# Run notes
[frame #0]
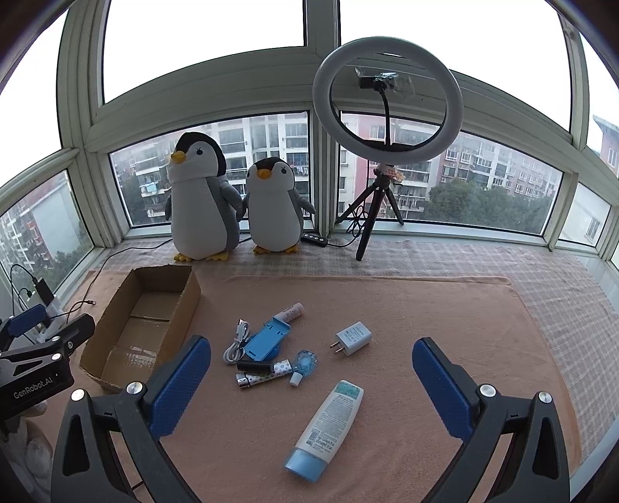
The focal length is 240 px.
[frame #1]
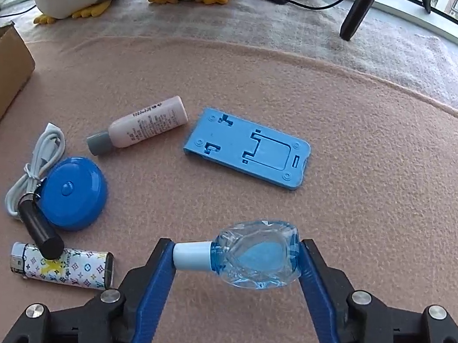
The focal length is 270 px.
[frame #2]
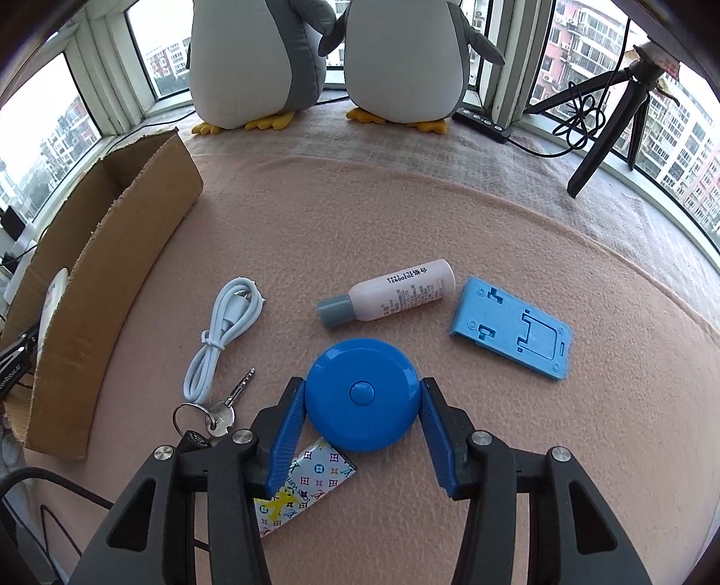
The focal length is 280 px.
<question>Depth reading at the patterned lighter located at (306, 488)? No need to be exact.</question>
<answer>104 millimetres</answer>
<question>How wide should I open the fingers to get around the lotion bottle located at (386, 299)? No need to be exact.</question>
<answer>20 millimetres</answer>
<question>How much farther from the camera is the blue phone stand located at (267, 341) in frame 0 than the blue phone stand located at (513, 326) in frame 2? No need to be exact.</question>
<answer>208 millimetres</answer>
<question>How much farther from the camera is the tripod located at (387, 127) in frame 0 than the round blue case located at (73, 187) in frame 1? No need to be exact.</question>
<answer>211 millimetres</answer>
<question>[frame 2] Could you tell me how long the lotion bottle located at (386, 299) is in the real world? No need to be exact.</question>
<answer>71 millimetres</answer>
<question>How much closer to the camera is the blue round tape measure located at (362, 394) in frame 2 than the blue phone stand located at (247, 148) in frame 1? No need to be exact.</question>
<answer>64 millimetres</answer>
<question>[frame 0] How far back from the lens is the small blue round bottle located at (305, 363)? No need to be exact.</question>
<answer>320 millimetres</answer>
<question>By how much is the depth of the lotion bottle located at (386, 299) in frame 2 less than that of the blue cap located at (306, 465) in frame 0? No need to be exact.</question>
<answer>63 millimetres</answer>
